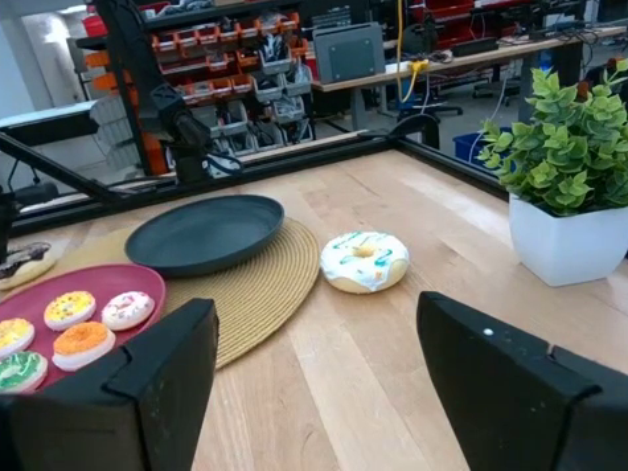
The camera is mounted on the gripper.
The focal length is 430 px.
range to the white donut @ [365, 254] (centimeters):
39.7
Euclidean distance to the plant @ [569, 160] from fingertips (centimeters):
29.2
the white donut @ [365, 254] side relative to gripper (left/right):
right
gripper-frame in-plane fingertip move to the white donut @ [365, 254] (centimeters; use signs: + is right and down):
7.0, 10.1
